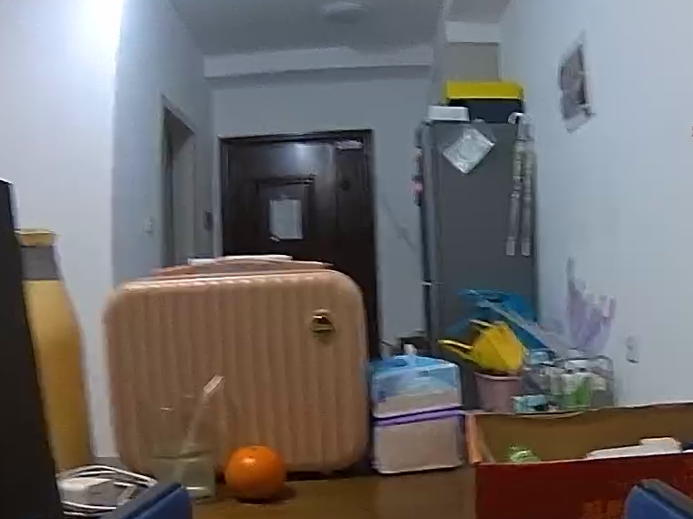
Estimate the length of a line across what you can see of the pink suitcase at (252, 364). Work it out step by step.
Physical span ≈ 29.7 cm
Opposite edges: (108, 364), (365, 364)
Apparent span = 365 - 108 = 257 px
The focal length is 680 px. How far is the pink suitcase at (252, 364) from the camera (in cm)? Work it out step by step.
Distance = focal length * physical span / apparent span = 680 * 29.7 / 257 = 78.6 cm
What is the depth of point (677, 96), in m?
1.736
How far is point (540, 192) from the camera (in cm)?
330.5
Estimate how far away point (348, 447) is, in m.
0.769
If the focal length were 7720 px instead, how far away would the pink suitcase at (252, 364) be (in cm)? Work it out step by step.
Distance = focal length * physical span / apparent span = 7720 * 29.7 / 257 = 892.2 cm
